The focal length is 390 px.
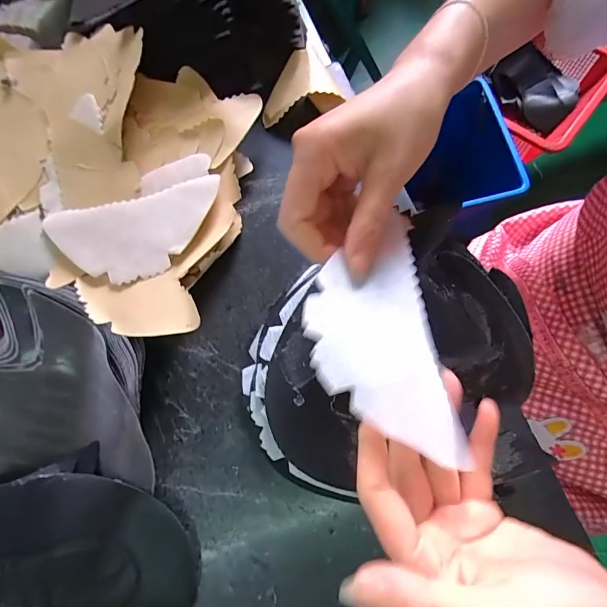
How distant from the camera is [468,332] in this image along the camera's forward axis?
0.240m

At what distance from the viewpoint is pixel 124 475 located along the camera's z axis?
276 millimetres

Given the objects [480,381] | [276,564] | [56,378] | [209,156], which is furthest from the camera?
[209,156]

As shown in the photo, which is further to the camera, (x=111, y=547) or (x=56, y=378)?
(x=56, y=378)

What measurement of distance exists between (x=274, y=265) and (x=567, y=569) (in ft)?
0.864

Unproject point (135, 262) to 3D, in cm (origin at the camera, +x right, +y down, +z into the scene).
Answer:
(-13.3, -3.2, 30.7)

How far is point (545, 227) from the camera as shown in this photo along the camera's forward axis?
0.438m

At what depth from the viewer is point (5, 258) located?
12.88 inches

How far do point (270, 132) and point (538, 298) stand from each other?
0.290 meters

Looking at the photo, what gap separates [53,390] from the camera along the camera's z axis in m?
0.299

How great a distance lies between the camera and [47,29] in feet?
1.302

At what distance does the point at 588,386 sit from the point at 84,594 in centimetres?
40.0

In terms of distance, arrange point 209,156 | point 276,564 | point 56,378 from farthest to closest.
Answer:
point 209,156 > point 56,378 > point 276,564

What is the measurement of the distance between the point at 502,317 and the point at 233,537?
0.234m

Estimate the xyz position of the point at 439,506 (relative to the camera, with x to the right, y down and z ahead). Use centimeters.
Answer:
(7.2, 10.7, 20.1)

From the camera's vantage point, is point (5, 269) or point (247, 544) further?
point (5, 269)

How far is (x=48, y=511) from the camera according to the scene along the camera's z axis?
27.8 centimetres

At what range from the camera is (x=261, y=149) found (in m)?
0.363

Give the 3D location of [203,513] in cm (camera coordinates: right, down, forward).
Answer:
(-7.2, 15.1, 27.8)

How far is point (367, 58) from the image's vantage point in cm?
114.6

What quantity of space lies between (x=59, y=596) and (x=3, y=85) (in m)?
0.424

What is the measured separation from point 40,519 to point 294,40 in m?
0.446

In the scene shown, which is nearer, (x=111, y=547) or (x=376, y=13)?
(x=111, y=547)
